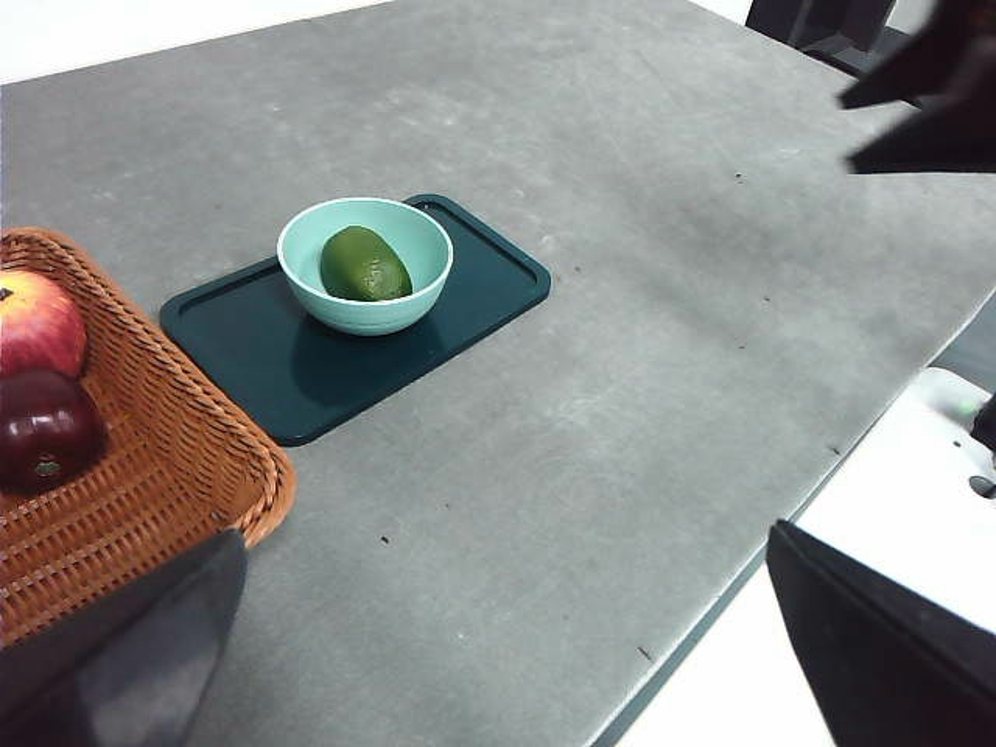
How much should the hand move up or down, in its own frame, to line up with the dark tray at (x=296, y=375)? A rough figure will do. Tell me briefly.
Go 10 cm down.
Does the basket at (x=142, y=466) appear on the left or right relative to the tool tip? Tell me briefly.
I'm going with left.
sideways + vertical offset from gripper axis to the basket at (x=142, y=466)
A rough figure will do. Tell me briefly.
You'd move 22 cm left and 13 cm down.
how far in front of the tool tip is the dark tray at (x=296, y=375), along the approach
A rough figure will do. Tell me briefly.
I'd say 35 cm.
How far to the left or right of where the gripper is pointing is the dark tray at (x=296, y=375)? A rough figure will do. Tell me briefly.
15 cm left, approximately.
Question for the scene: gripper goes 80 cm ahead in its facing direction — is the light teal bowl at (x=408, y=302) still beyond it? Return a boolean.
False
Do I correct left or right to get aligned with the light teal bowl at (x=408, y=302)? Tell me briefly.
Left for the light teal bowl at (x=408, y=302).
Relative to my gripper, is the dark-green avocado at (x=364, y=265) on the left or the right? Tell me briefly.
Easy: left.
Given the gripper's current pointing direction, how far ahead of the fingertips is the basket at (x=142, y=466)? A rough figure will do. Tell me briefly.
I'd say 27 cm.
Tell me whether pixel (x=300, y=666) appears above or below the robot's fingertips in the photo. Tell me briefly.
Pixel (x=300, y=666) appears below the robot's fingertips in the photo.
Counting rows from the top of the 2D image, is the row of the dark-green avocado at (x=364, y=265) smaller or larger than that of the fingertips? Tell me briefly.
The row number is smaller for the dark-green avocado at (x=364, y=265).
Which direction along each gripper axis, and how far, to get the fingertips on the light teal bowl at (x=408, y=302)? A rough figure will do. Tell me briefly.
Go 7 cm left, 5 cm down and 37 cm forward.
